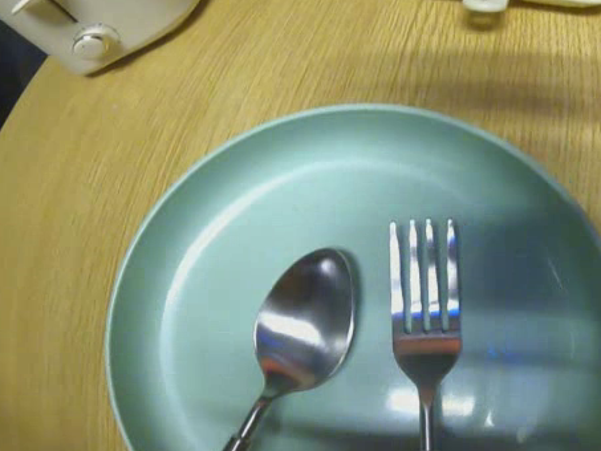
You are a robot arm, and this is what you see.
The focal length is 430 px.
the metal fork at (425, 312) depth (from camera)	14.8 centimeters
real distance the pale green plate at (552, 239) to the spoon at (293, 338)	11.0 centimeters
shallower of the pale green plate at (552, 239) and the spoon at (293, 338)	the pale green plate
true distance the point at (186, 86) to the metal fork at (425, 312)	23.6 centimeters
camera-to-point at (378, 357) distance	16.2 centimeters
